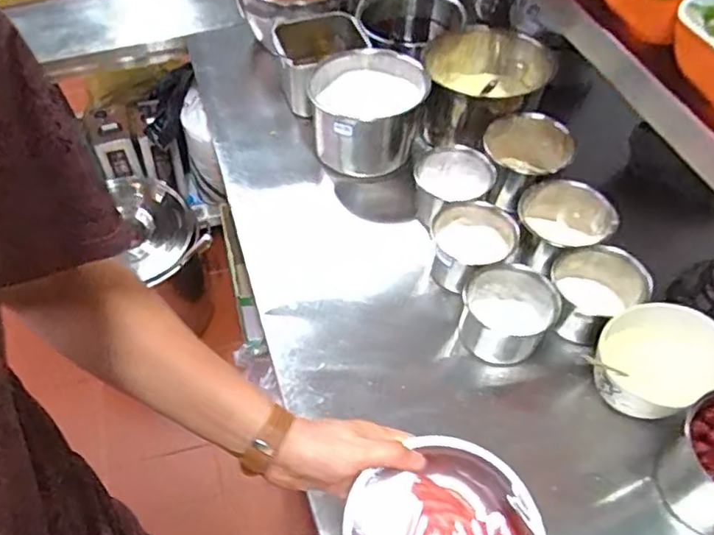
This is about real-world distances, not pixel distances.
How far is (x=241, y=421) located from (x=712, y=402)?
55.6cm

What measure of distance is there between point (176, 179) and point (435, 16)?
782mm

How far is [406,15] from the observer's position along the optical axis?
1.22 metres

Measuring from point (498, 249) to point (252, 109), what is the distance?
0.59 m

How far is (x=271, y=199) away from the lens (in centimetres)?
110.0

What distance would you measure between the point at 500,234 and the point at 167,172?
3.395 ft

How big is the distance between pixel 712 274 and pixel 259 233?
0.73 meters

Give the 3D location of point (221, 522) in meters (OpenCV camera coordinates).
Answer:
(-0.348, 0.650, 1.415)

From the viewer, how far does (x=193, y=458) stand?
1495mm

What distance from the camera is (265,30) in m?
1.23

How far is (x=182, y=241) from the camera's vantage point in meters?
1.65

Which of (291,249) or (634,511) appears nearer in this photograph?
(634,511)

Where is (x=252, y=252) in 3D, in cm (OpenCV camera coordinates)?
(-21.0, -2.9, 115.8)

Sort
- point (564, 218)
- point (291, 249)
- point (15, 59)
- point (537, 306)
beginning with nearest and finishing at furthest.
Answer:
point (15, 59) < point (537, 306) < point (564, 218) < point (291, 249)

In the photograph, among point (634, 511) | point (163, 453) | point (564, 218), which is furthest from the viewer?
point (163, 453)

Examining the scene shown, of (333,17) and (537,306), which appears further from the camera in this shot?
(333,17)

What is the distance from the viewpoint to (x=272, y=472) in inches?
19.49

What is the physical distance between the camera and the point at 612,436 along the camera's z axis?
30.66 inches

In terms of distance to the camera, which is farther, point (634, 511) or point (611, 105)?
point (611, 105)

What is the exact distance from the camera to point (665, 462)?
712mm

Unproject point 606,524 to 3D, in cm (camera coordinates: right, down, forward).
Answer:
(29.0, 30.5, 71.0)

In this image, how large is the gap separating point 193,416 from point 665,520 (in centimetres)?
57.5

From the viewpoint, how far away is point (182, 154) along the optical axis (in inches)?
64.33
